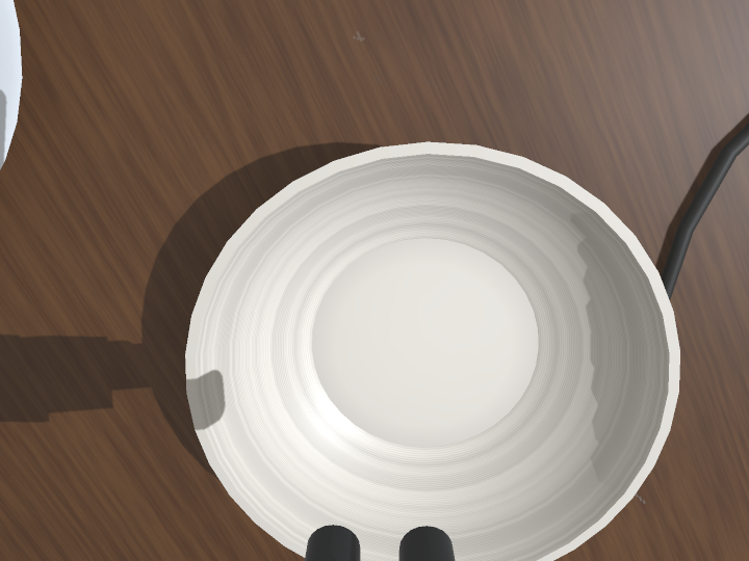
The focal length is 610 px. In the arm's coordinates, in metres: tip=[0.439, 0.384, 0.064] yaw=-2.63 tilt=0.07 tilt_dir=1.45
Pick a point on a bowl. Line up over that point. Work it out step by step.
Bowl: at (434, 356)
Where the gripper would land: (390, 335)
Offset right in the picture ≈ 0.014 m
Offset up in the picture ≈ -0.007 m
Picture right, in the arm's axes = (cos(yaw), sin(yaw)) = (cos(-2.63), sin(-2.63)) = (-0.872, -0.490)
Picture up, in the arm's axes = (-sin(yaw), cos(yaw)) = (0.490, -0.872)
Move = offset right · picture right + offset up · picture up = 0.014 · (-0.872, -0.490) + (-0.007) · (0.490, -0.872) = (-0.016, -0.001) m
Target = tip + move = (0.439, 0.384) + (-0.016, -0.001) = (0.423, 0.383) m
Distance to move = √((-0.016)² + (-0.001)²) = 0.016 m
Lined up already (within 0.02 m)? 0.016 < 0.02, so yes
